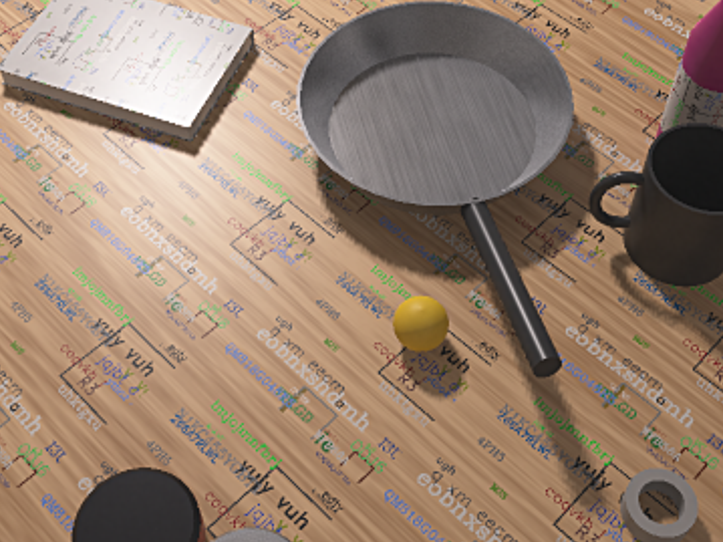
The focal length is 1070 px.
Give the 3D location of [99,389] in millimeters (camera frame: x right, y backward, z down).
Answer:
(-197, -816, 89)

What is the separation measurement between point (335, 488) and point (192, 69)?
0.417 meters

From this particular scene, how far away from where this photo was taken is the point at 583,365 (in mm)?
825

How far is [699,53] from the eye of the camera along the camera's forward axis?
32.01 inches

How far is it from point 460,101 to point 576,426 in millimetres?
329

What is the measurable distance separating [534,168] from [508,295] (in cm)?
15.7

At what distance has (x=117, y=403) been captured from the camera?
0.809 m

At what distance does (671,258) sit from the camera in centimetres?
83.8

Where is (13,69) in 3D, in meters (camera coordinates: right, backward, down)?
(-0.316, -0.974, -0.184)

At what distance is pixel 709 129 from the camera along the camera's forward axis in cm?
83.3

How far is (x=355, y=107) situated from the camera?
3.176 ft

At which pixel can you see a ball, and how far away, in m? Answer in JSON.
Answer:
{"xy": [421, 323], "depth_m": 0.800}

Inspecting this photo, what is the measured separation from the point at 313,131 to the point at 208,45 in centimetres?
15.5

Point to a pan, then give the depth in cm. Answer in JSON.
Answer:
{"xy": [442, 125], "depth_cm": 95.5}

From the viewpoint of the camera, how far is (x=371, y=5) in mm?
1049

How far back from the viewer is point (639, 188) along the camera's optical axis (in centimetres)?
83.4
